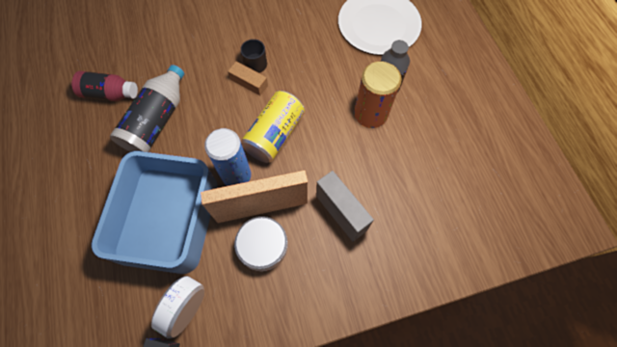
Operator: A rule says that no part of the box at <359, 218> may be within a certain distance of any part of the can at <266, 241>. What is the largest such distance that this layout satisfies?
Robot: ~0.084 m.
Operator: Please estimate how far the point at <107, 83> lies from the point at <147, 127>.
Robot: ~0.134 m.
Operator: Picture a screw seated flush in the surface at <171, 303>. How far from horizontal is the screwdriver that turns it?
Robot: ~86°.
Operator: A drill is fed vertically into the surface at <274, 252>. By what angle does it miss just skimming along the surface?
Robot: ~89°.
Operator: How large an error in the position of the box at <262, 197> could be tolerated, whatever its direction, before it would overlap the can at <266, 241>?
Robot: ~0.014 m.
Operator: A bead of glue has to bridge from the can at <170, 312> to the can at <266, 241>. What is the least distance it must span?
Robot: ~0.067 m.
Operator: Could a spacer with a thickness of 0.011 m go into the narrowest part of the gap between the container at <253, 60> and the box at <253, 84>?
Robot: No.
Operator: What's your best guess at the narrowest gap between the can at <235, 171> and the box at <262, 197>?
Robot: ~0.034 m.
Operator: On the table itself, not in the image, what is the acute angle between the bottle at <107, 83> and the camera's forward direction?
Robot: ~83°.
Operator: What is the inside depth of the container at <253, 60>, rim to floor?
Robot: ~0.041 m.
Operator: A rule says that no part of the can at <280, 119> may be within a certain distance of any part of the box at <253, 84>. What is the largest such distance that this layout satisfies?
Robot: ~0.038 m.
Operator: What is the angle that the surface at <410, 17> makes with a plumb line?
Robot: ~70°.
